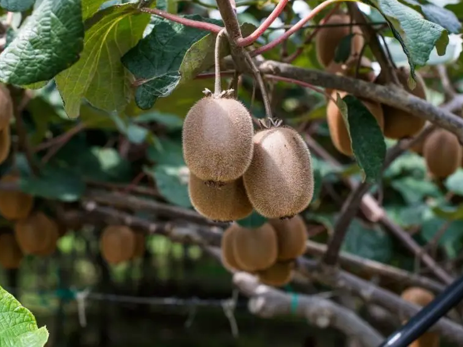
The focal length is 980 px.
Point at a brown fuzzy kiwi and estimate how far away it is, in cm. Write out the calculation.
Position in the image: (279, 173)
Opposite edges: (279, 127), (279, 217)
Apparent span = 217 − 127 = 90 px
True span ≈ 6.5 cm
Depth = focal length × true span ÷ apparent span = 980 × 6.5 ÷ 90 = 70.8 cm
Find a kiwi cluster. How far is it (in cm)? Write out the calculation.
Position in the image: (243, 163)
Opposite edges: (184, 121), (306, 207)
Apparent span = √((306 − 184)² + (207 − 121)²) = 149 px
True span ≈ 10.8 cm
Depth = focal length × true span ÷ apparent span = 980 × 10.8 ÷ 149 = 71.0 cm
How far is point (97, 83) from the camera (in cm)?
80.5
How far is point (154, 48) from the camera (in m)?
0.79
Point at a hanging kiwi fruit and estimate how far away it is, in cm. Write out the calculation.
Position in the image: (220, 199)
Opposite edges: (189, 190), (252, 209)
Apparent span = √((252 − 189)² + (209 − 190)²) = 66 px
True span ≈ 5.0 cm
Depth = focal length × true span ÷ apparent span = 980 × 5.0 ÷ 66 = 74.2 cm
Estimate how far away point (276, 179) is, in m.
0.71
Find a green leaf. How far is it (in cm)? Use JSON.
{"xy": [47, 34], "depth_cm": 64.2}
